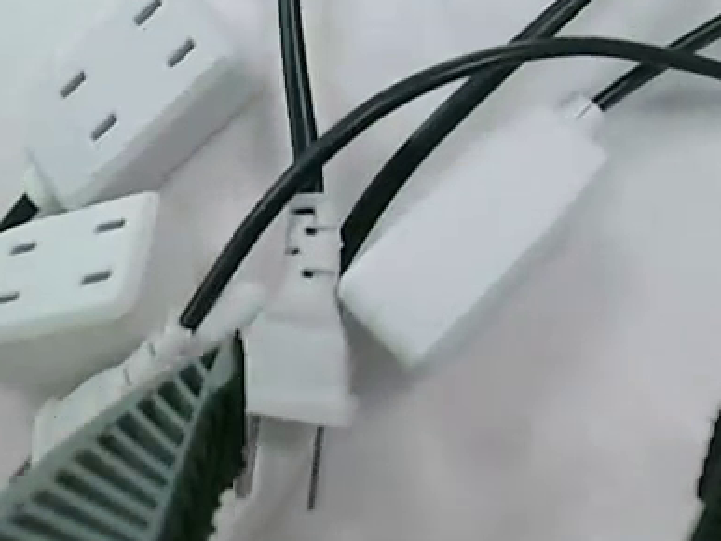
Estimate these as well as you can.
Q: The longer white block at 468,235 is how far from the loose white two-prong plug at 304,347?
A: 3.5 centimeters
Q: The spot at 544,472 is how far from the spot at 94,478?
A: 9.9 centimeters
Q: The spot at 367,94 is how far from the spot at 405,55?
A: 1.1 centimeters
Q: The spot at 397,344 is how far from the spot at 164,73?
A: 7.3 centimeters
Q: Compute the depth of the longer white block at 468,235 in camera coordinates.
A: 14.6 centimeters
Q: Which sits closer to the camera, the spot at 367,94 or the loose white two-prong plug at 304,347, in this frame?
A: The loose white two-prong plug at 304,347
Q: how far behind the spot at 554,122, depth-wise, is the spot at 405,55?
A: 2.9 centimeters
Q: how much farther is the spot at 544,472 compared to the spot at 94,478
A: 7.3 centimeters
